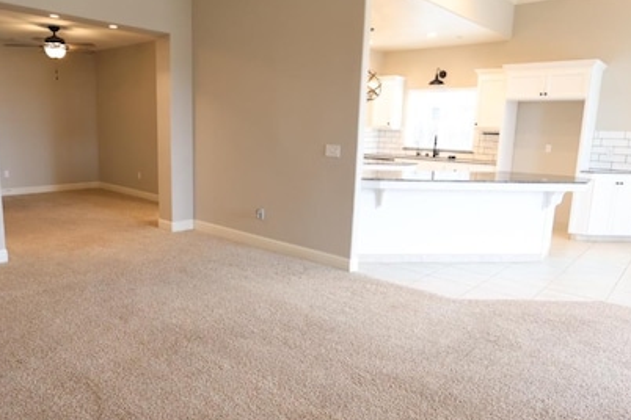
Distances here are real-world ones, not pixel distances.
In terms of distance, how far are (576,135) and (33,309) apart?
663 centimetres

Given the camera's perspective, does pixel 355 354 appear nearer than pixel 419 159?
Yes

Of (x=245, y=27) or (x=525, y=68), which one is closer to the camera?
(x=245, y=27)

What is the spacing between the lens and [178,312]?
3.17m

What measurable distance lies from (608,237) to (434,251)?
2847mm

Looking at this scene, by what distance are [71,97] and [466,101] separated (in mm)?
7094

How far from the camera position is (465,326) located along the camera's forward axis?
3.23 meters

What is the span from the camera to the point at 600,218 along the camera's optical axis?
6023 millimetres

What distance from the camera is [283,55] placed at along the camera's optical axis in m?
4.51

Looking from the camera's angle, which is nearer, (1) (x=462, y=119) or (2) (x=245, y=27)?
(2) (x=245, y=27)

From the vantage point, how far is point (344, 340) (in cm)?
291

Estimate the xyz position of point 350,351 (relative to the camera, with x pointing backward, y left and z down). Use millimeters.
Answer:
(-2768, -199, 844)

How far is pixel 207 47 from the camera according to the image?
5.15m

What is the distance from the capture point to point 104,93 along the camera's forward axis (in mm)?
8403

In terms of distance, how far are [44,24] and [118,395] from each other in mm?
5809

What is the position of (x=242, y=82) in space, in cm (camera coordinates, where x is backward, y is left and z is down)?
(-488, 81, -139)

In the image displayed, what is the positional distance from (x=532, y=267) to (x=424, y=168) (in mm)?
2481

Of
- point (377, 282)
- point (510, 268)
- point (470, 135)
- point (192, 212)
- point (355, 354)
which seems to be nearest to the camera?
point (355, 354)

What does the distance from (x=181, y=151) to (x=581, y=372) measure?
4391mm

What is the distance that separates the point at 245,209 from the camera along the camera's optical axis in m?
5.07

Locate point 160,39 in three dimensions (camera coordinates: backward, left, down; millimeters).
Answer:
(-5191, 1827, -2004)

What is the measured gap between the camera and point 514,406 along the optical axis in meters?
2.33

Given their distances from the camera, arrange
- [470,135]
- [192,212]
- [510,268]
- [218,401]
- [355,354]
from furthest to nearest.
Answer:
1. [470,135]
2. [192,212]
3. [510,268]
4. [355,354]
5. [218,401]
